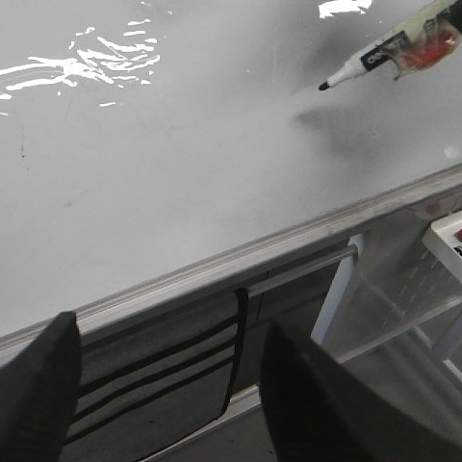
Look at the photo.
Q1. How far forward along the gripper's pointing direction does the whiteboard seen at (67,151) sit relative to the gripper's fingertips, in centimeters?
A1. It's 18.8 centimeters.

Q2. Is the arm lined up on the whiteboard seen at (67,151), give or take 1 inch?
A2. no

